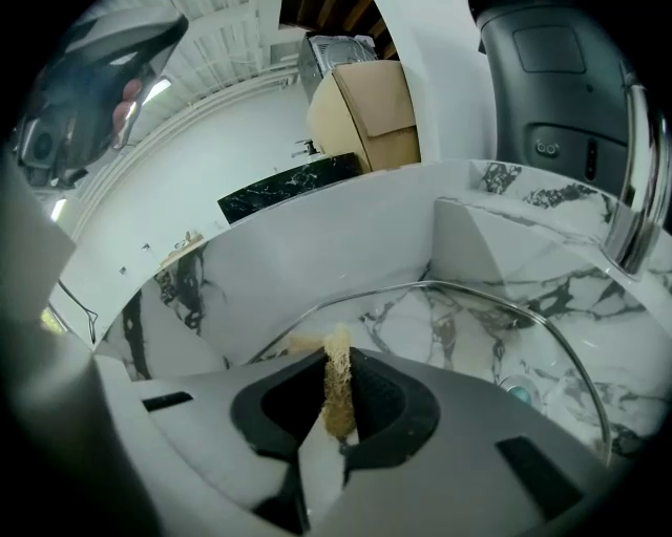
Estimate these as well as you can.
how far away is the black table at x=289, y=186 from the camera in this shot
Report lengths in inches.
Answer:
19.2 inches.
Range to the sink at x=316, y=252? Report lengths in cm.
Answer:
14.5 centimetres.
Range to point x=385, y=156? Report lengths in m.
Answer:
0.462 metres.
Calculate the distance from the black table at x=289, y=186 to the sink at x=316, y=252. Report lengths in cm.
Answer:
45.9 centimetres.
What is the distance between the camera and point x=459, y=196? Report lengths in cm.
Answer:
15.0 centimetres.
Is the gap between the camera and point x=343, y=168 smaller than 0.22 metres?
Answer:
No.
